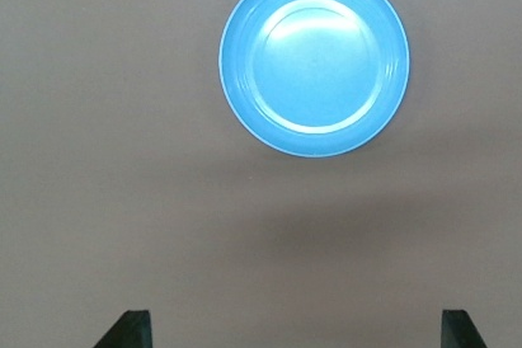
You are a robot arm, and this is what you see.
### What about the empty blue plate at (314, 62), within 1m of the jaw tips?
Yes

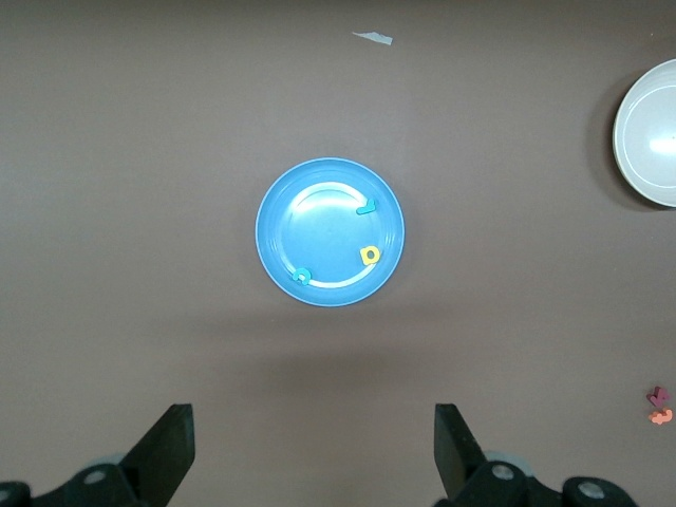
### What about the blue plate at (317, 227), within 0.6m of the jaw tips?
Yes

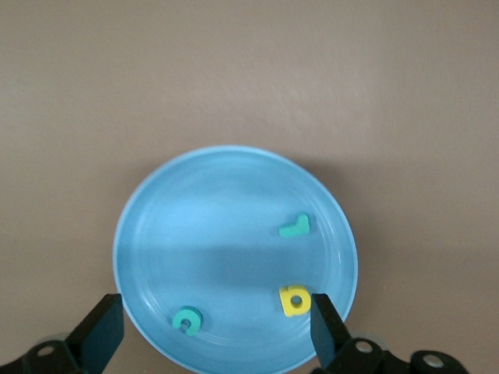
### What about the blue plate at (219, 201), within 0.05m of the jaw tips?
No

